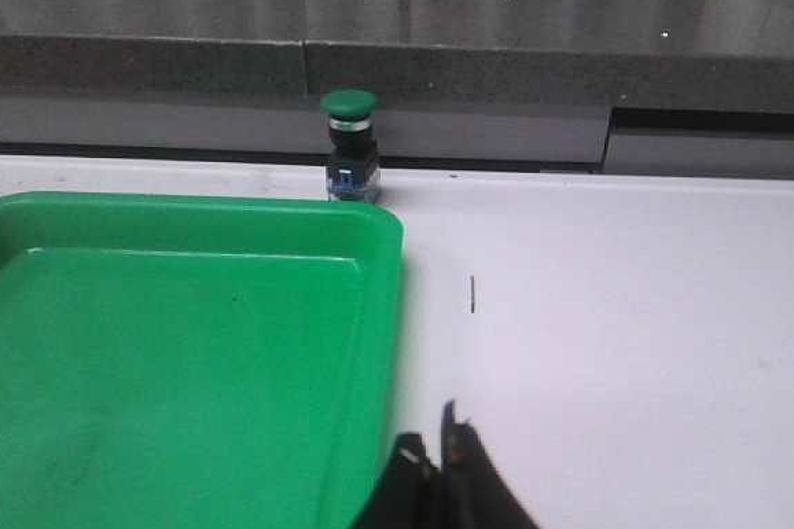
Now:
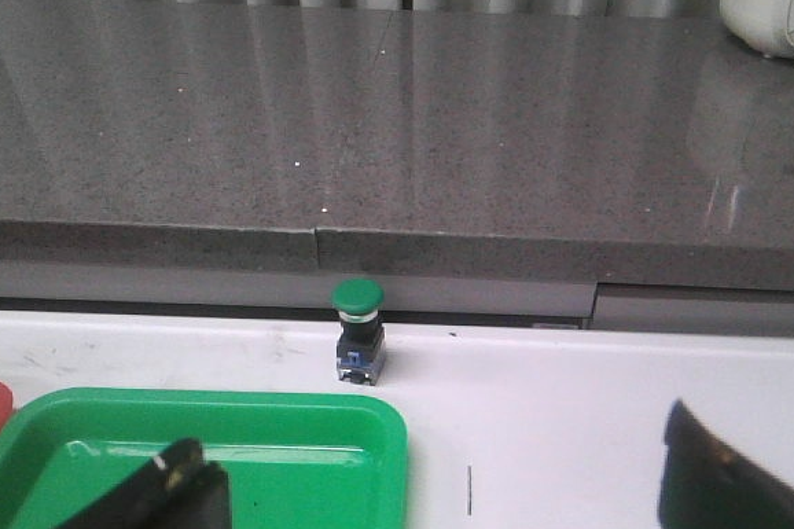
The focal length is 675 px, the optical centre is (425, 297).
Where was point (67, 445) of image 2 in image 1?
[26, 252]
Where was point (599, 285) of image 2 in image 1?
[613, 114]
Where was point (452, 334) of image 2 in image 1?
[453, 176]
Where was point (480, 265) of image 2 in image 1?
[483, 88]
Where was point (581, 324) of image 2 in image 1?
[592, 170]
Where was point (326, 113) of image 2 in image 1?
out of view
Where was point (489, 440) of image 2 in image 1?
[493, 255]
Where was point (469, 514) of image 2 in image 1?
[471, 312]
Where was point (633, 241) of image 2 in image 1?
[651, 53]
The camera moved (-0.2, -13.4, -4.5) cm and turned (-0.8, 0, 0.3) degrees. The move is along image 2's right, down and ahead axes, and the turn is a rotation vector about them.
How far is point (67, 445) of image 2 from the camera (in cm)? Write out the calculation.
In image 1: (26, 252)
Lens distortion: small
Corrected for the turn = (26, 252) rotated by (0.8, 0, -0.3) degrees = (25, 245)
Parallax in y = 245 − 445 = -200 px
Pixels from centre = 245 − 297 = -52 px
Depth = (focal length × move down − pixels from centre × move ahead) ÷ parallax = (675 × (-13.4) − (-52) × (-4.5)) ÷ (-200) = (-9045 − 234) ÷ (-200) = -9279 ÷ (-200) = 46.4 cm
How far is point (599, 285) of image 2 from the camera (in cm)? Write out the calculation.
In image 1: (613, 114)
Lens distortion: small
Corrected for the turn = (613, 114) rotated by (0.8, 0, -0.3) degrees = (613, 103)
Parallax in y = 103 − 285 = -182 px
Pixels from centre = 103 − 297 = -194 px
Depth = (focal length × move down − pixels from centre × move ahead) ÷ parallax = (675 × (-13.4) − (-194) × (-4.5)) ÷ (-182) = (-9045 − 873) ÷ (-182) = -9918 ÷ (-182) = 54.5 cm
